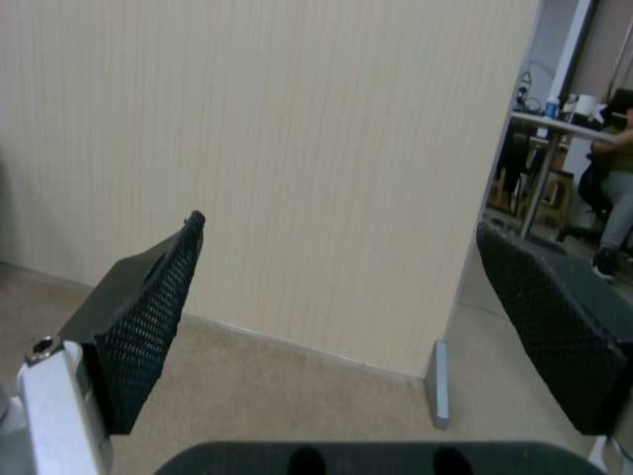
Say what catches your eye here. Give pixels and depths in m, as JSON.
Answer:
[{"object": "cream panelled wall", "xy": [316, 132], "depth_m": 0.777}]

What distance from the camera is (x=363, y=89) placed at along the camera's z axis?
0.751 metres

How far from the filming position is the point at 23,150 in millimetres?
807

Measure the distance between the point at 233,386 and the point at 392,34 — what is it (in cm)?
70.3

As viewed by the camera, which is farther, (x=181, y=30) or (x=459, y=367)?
(x=459, y=367)

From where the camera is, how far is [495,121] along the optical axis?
29.71 inches

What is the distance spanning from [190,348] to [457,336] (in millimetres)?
918

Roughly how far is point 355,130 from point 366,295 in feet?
1.067

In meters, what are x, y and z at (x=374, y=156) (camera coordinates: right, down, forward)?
(0.138, -0.150, 0.785)

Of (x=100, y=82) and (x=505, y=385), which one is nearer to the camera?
(x=100, y=82)

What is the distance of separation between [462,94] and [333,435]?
25.71 inches

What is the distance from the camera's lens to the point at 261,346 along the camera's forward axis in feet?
2.911

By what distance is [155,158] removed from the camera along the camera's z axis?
80.3cm

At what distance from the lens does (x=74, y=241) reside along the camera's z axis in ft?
2.837

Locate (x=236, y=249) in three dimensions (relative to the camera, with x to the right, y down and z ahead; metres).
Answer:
(-0.214, 0.021, 0.856)

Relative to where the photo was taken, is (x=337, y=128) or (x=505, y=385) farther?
(x=505, y=385)

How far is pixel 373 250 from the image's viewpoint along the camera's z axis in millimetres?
842

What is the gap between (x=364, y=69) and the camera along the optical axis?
0.740 m
